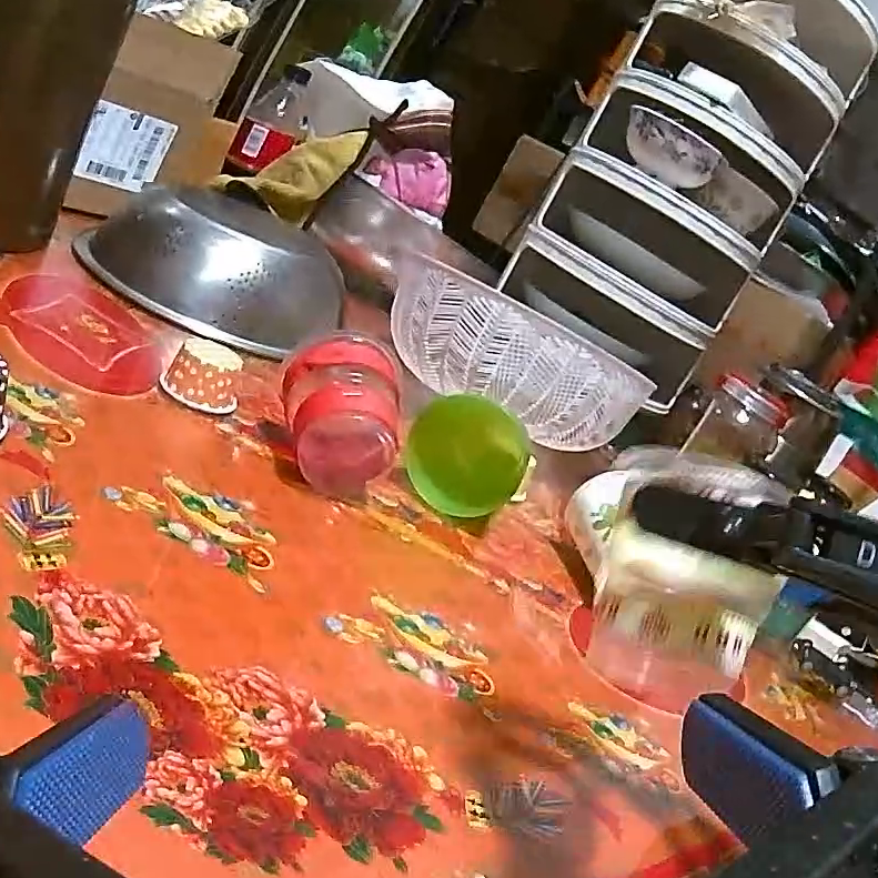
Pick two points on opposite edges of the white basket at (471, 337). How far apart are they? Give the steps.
Real size: about 21.3 cm
Edge pixels: (393, 303), (627, 424)
Size in the image = sqrt((627 - 393)^2 + (424 - 303)^2) = 263 px
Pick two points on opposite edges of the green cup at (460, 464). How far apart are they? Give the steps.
Real size: about 7.4 cm
Edge pixels: (436, 510), (493, 403)
Size in the image = sqrt((493 - 436)^2 + (510 - 403)^2) = 121 px
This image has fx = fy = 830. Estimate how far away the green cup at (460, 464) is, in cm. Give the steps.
Depth = focal length * real size / size in the image = 830 * 7.4 / 121 = 50.8 cm
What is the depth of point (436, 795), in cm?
29.3
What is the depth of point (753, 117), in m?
0.70
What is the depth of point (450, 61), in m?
1.33
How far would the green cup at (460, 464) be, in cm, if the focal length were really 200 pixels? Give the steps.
Depth = focal length * real size / size in the image = 200 * 7.4 / 121 = 12.2 cm
